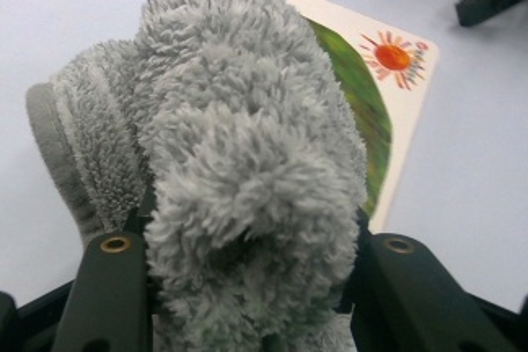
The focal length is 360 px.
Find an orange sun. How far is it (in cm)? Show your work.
Location: (393, 59)
Edge pixels: (361, 46), (420, 69)
Apparent size = sqrt((420 - 361)^2 + (69 - 46)^2) = 63 px
True size: about 3.8 cm
Distance = focal length * true size / apparent size = 360 * 3.8 / 63 = 21.7 cm
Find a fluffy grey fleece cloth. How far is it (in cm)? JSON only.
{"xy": [225, 69], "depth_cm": 7.8}
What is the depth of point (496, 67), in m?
0.232
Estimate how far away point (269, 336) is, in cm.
7.7
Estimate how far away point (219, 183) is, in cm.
6.7
